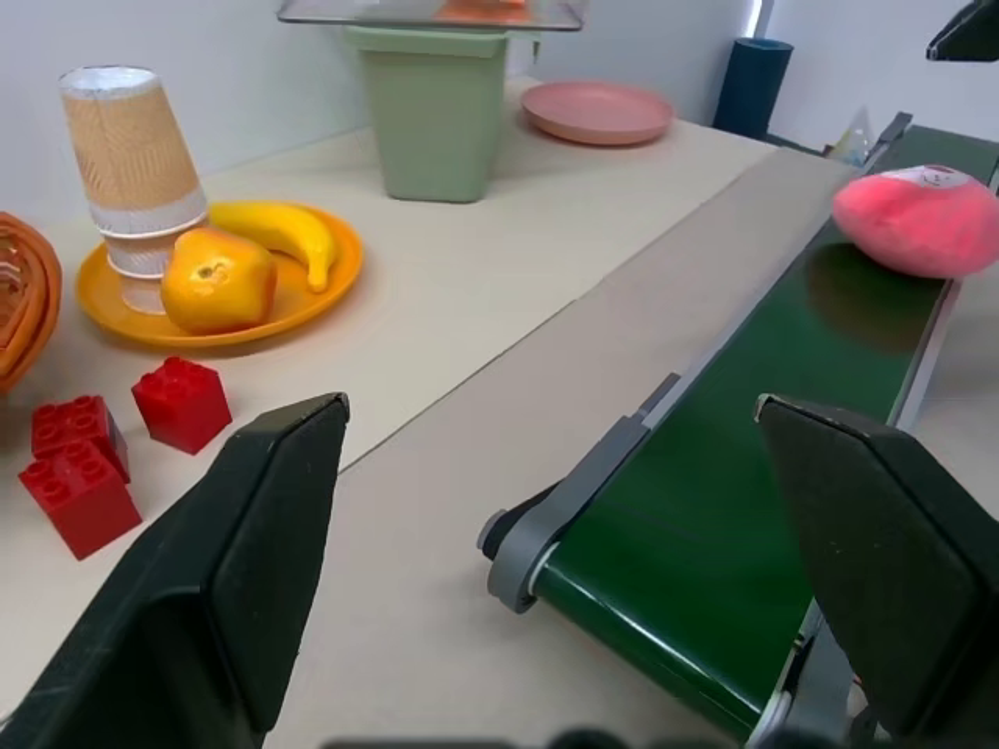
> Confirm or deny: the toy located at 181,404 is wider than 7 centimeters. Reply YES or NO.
NO
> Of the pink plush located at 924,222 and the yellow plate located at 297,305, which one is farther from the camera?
The yellow plate
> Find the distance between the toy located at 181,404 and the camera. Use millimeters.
Approximately 310 millimeters
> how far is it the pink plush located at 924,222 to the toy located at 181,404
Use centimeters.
Approximately 42.2 centimeters
